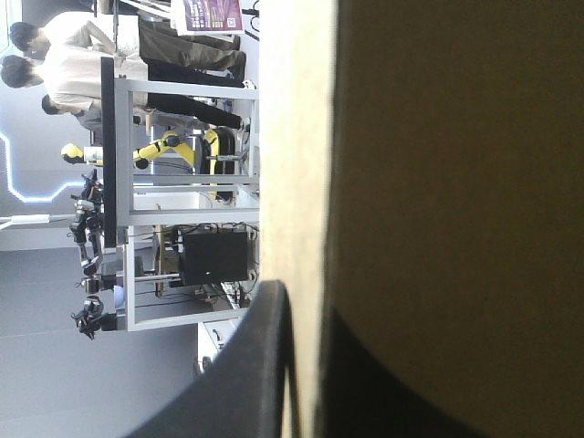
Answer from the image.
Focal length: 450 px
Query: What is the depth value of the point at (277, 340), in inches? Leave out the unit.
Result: 3.5
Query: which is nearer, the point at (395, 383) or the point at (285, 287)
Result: point at (395, 383)
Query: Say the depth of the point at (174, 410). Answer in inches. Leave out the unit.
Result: 2.6
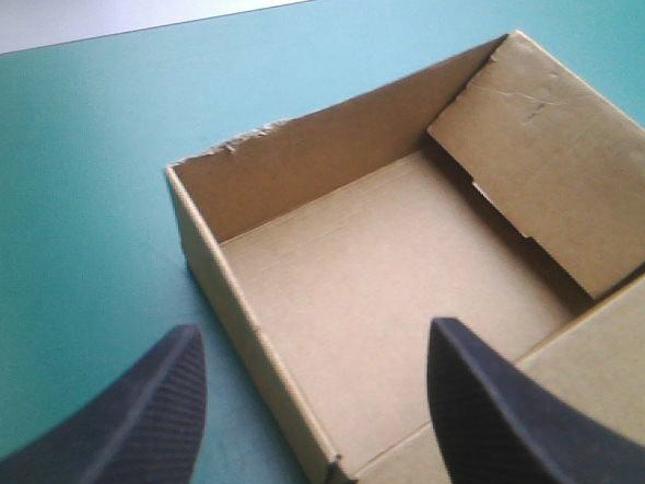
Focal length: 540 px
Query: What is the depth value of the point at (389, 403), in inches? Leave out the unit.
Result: 12.9
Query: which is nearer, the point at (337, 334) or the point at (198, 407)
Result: point at (198, 407)
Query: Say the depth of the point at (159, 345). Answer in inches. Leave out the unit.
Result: 4.2
